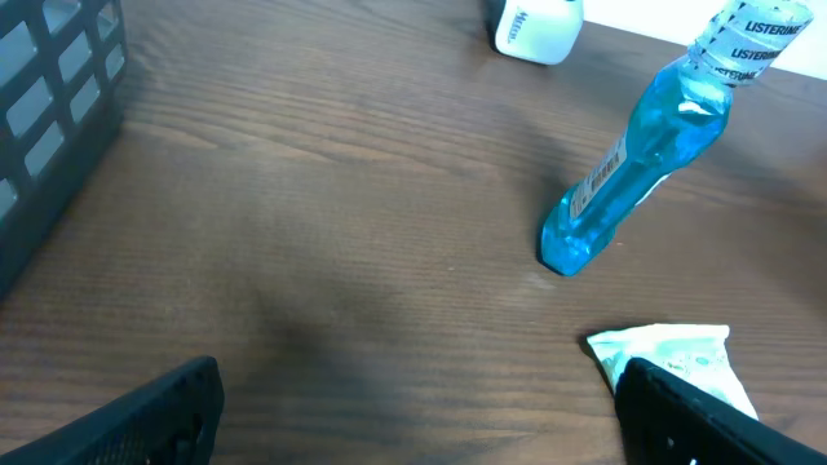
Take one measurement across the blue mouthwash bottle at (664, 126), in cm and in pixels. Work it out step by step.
True size ≈ 3.8 cm
Edges: (637, 105), (700, 154)
Size in pixels = √((700 − 637)² + (154 − 105)²) = 80 px
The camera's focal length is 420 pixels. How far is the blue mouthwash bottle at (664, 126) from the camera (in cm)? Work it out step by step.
Depth = focal length × true size ÷ size in pixels = 420 × 3.8 ÷ 80 = 19.9 cm
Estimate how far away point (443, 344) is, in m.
0.224
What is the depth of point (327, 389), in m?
0.195
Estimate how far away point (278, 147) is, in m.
0.278
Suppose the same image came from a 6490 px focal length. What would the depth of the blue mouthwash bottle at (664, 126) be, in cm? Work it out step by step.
Depth = focal length × true size ÷ size in pixels = 6490 × 3.8 ÷ 80 = 308.3 cm
